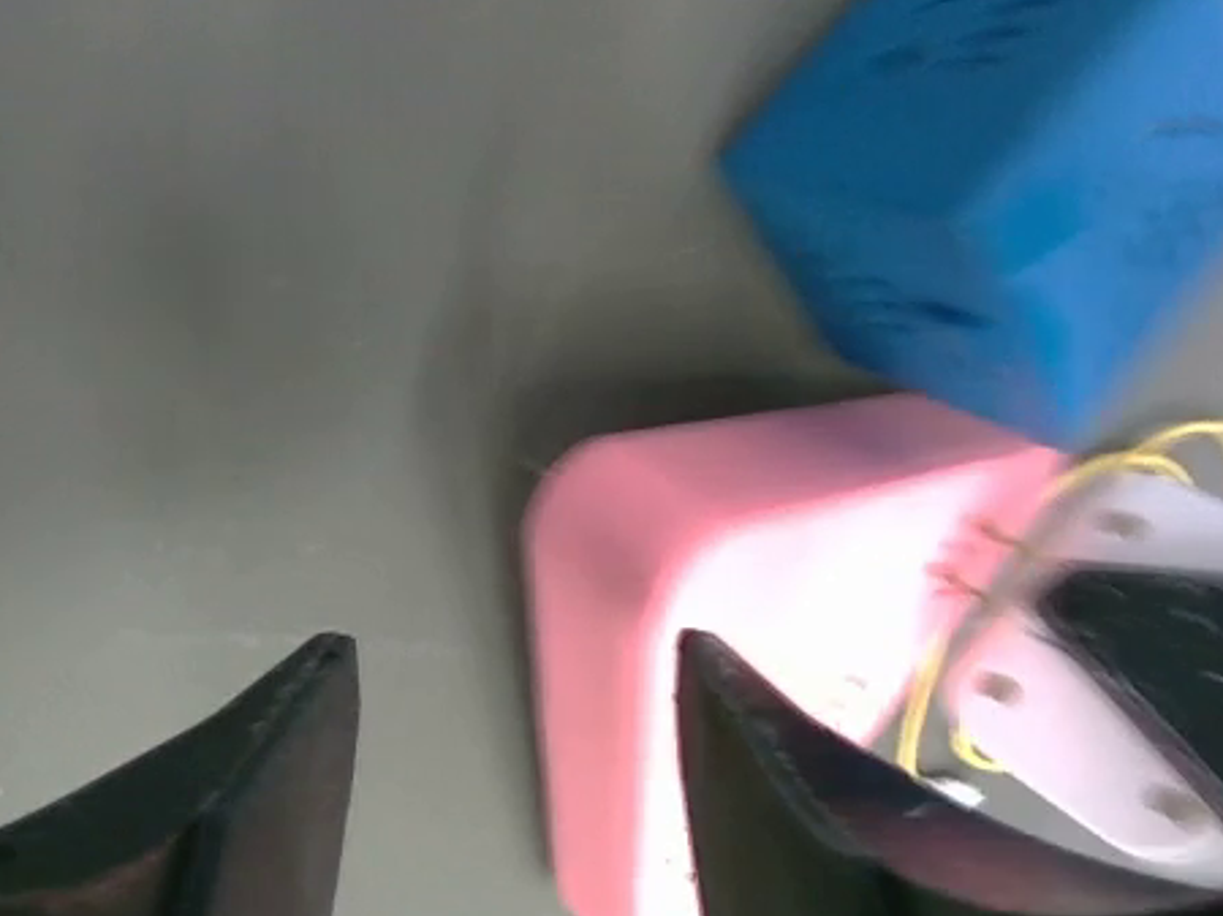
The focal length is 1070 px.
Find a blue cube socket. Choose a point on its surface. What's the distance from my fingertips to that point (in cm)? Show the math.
Where the fingertips would meet: pixel (512, 658), depth ≈ 14.9 cm
Blue cube socket: pixel (1009, 139), depth ≈ 14.9 cm
Ahead = object depth - fingertip depth = 14.9 - 14.9 = 0.0 cm
Right of the fingertips ≈ 7.0 cm
Down from the fingertips ≈ -7.3 cm
Straight-line distance = √(ahead² + right² + down²) = √(0.0² + 7.0² + (-7.3)²) = 10.1 cm
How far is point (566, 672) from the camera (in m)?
0.19
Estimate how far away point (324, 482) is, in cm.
17.4
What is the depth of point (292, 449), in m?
0.17
